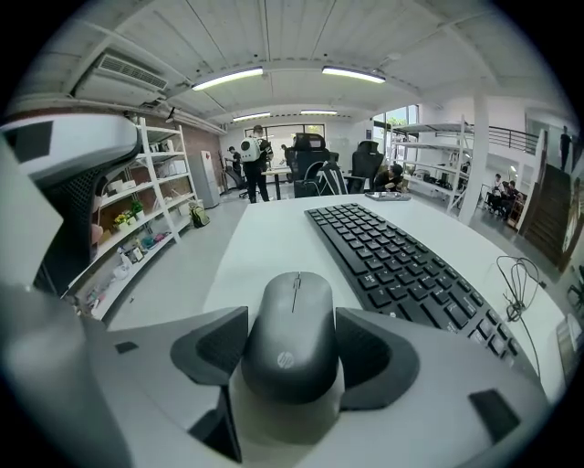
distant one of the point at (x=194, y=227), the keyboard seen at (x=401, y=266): point at (x=194, y=227)
